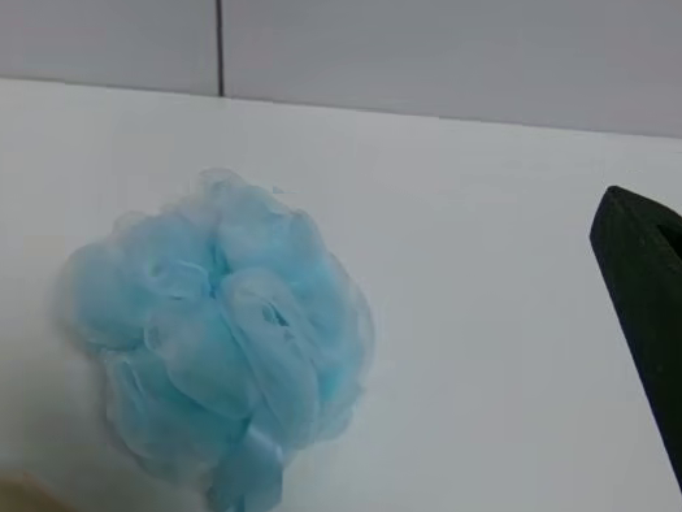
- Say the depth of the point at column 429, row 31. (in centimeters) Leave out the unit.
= 52
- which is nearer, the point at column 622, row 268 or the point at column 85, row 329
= point at column 622, row 268
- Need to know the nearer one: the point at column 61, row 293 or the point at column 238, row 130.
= point at column 61, row 293
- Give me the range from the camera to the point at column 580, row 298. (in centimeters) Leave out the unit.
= 52
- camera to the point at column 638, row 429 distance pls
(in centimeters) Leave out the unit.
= 48
